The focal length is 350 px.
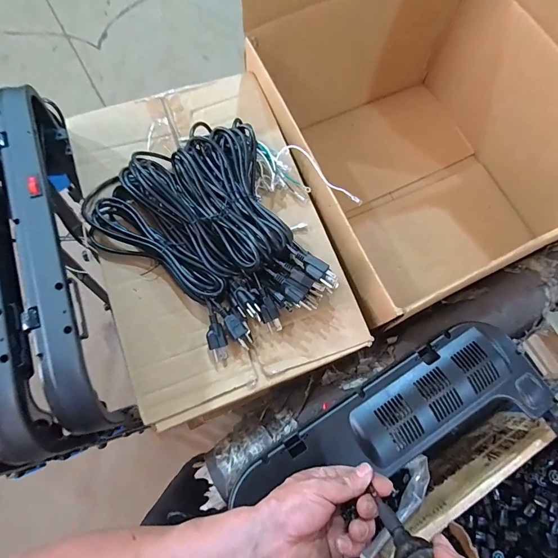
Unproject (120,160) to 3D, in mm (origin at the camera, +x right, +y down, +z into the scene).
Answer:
(-276, -207, 601)

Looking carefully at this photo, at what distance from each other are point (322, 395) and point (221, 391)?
0.163 metres

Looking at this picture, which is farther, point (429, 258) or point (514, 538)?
point (429, 258)

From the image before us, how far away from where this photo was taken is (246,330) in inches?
19.55

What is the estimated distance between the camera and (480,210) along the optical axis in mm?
851

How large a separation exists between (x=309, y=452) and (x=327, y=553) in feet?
0.386

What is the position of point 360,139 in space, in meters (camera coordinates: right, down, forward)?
(0.219, -0.373, 0.927)

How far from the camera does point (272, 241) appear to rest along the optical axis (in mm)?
494

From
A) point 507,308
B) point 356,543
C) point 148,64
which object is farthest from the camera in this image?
point 148,64

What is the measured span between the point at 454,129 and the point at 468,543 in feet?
2.995

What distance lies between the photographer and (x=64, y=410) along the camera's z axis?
361 millimetres

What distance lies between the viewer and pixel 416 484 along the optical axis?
0.529 meters

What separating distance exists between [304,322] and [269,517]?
9.95 inches

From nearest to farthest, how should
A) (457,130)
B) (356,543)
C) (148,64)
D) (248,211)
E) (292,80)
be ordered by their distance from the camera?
(356,543) → (248,211) → (292,80) → (457,130) → (148,64)

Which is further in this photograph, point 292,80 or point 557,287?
point 292,80

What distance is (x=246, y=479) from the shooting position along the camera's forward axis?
0.458m

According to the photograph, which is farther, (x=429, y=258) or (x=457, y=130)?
(x=457, y=130)

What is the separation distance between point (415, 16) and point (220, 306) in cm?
77.6

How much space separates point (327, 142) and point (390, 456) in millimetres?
750

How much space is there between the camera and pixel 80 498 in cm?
128.8

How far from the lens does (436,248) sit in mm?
828

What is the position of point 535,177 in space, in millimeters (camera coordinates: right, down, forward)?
(571, -226, 769)

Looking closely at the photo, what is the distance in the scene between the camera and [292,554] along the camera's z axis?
0.341 meters
